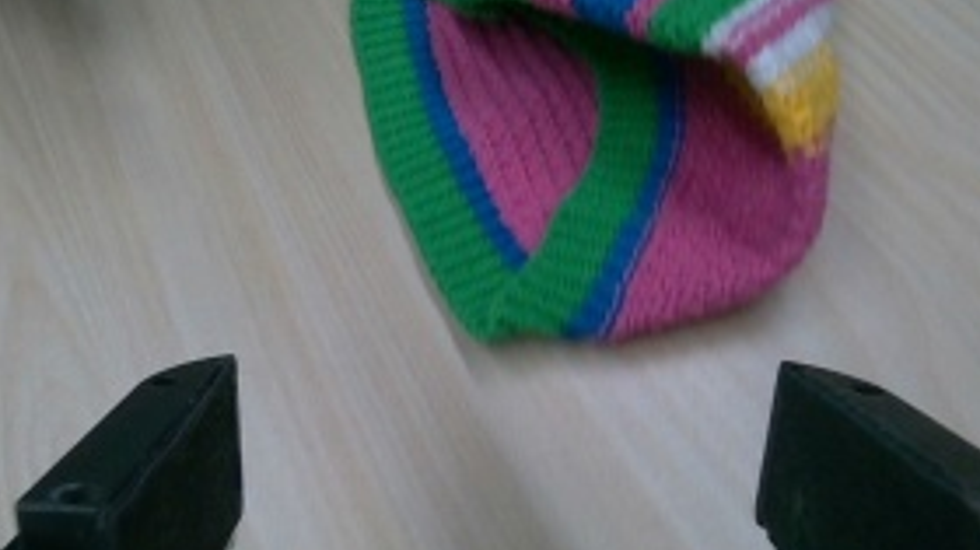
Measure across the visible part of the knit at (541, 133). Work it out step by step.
Physical size ≈ 11.6 cm
Endpoints: (372, 133), (827, 133)
Apparent size = 827 - 372 = 455 px
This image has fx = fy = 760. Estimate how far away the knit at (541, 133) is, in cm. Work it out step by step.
Distance from the camera = focal length × physical size / apparent size = 760 × 11.6 / 455 = 19.4 cm
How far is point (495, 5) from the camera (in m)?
0.22
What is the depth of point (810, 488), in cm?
8.7
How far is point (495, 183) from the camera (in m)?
0.20
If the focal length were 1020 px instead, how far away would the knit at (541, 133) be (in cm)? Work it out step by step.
Distance from the camera = focal length × physical size / apparent size = 1020 × 11.6 / 455 = 26.0 cm
